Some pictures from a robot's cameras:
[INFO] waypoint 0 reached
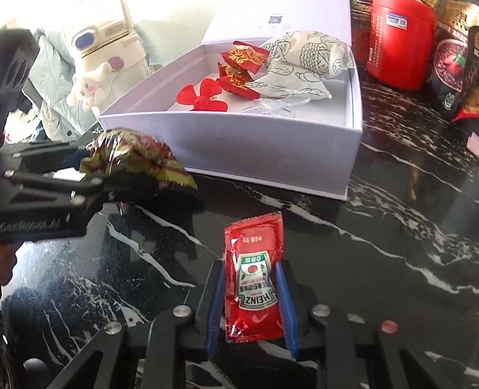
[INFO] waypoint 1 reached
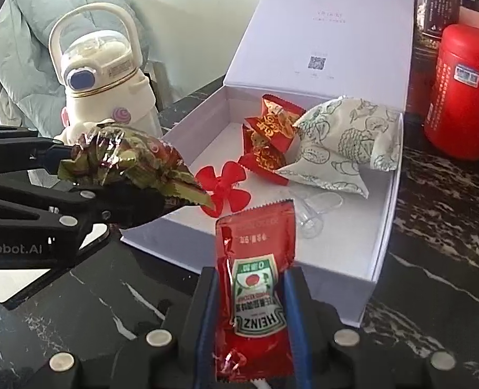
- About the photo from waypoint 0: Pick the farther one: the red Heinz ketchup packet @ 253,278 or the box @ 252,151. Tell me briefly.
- the box
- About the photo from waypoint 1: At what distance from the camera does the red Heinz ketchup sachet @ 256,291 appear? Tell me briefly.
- Roughly 0.119 m from the viewpoint.
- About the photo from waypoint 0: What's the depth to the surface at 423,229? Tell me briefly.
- Around 0.126 m.
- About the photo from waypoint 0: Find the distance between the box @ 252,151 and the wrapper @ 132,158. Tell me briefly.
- Roughly 0.079 m in a straight line.
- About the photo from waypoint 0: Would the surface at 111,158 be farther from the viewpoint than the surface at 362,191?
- no
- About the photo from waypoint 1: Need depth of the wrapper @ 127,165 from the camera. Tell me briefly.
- Close to 0.146 m.
